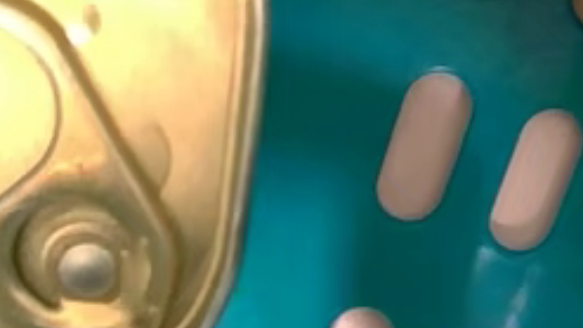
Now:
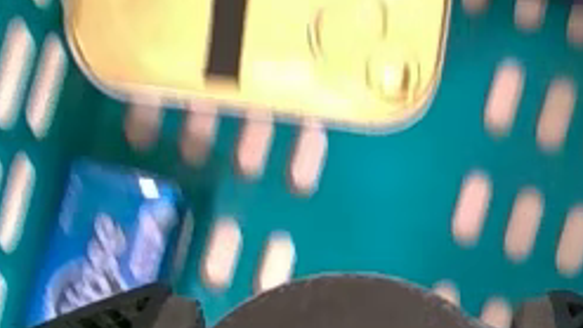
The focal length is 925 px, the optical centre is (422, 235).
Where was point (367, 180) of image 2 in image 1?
out of view
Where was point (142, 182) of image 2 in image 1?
out of view
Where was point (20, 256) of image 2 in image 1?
out of view
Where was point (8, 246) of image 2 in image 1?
out of view
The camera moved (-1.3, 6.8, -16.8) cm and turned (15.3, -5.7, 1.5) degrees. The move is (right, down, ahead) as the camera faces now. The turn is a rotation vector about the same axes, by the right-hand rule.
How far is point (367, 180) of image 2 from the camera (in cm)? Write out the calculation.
Same point in image 1: out of view, so can't triangulate
Depth by eye ≈ 29.9 cm
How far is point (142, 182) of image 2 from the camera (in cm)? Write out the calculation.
Same point in image 1: out of view, so can't triangulate
Depth by eye ≈ 27.2 cm
